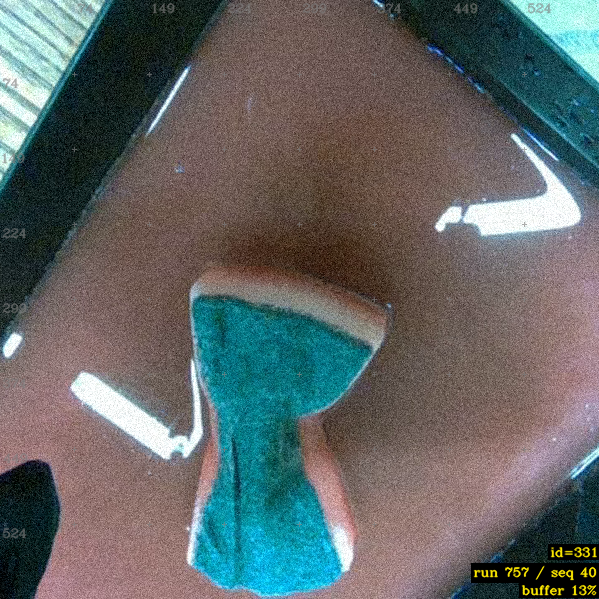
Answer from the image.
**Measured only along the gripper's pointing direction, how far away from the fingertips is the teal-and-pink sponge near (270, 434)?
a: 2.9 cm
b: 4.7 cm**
b

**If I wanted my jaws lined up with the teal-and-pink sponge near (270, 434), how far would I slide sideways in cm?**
left: 1.3 cm

